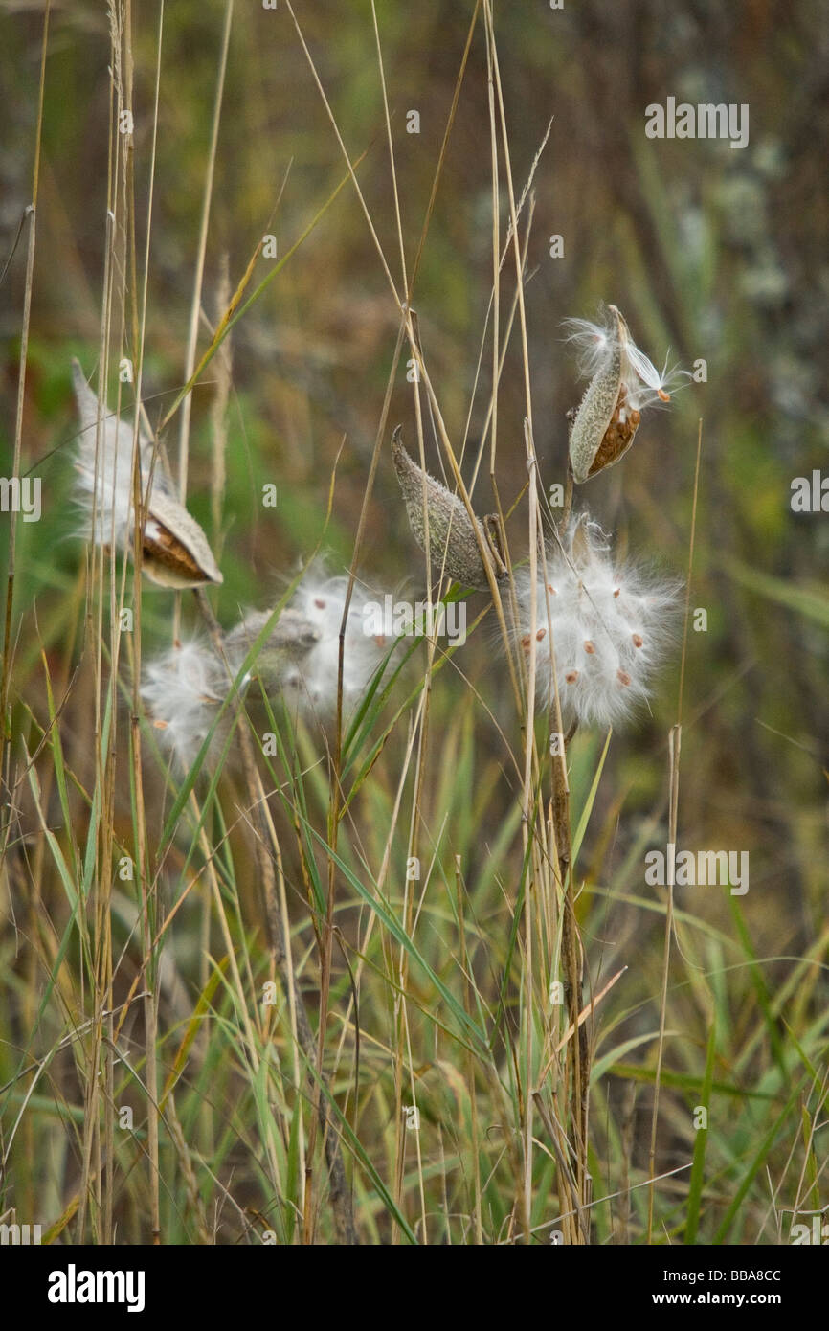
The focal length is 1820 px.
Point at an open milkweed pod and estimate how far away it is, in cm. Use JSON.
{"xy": [115, 499], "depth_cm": 81.0}
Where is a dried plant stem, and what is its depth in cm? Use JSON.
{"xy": [285, 965], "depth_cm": 78.7}
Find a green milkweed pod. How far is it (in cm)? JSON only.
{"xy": [611, 393], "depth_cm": 73.5}
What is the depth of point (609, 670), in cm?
78.7
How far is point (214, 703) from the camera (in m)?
0.835
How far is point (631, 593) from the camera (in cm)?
79.5
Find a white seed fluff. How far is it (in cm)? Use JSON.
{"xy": [275, 667], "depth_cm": 82.8}
